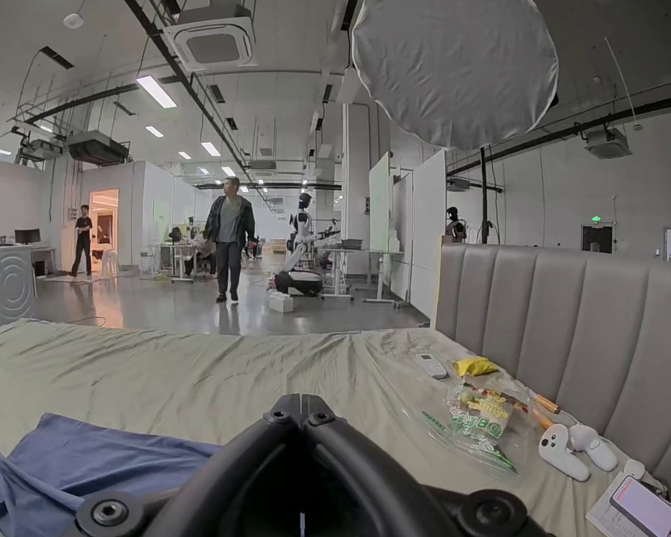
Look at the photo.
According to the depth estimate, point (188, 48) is 2.4 m from the camera.
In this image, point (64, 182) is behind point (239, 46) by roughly 2.0 m.
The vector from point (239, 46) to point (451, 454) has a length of 4.0 m.
